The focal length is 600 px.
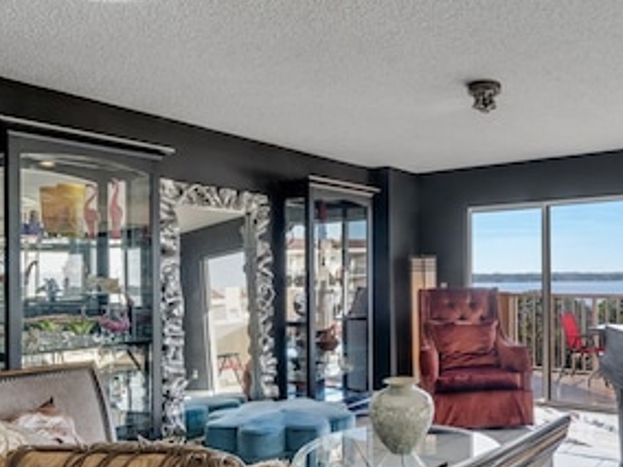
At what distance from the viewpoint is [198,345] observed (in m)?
4.69

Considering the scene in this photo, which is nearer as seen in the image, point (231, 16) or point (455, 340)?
point (231, 16)

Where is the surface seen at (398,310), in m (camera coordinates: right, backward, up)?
(0.90, -6.00, -0.78)

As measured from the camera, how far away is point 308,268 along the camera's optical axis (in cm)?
505

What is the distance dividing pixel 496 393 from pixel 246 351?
2035 mm

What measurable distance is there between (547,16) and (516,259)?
3731 millimetres

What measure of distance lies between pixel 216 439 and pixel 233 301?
4.56 feet

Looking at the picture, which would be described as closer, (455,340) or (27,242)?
(27,242)

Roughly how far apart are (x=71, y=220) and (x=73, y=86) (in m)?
0.77

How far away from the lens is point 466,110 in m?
3.93

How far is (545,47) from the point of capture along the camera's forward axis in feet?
9.10

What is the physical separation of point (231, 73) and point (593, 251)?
3.72m

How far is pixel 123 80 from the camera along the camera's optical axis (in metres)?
3.72

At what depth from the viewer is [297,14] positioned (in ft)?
8.68

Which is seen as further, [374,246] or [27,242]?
[374,246]

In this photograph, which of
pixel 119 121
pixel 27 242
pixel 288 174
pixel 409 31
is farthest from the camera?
pixel 288 174

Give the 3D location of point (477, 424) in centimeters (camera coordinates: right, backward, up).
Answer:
(125, -431, -144)

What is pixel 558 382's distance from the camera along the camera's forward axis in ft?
18.7

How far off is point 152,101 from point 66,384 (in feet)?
6.40

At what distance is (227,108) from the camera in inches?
166

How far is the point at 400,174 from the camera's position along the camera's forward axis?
243 inches

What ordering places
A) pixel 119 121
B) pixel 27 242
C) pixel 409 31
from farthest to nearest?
pixel 119 121 → pixel 27 242 → pixel 409 31

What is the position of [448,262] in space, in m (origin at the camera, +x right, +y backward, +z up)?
(1.46, -6.15, -0.30)
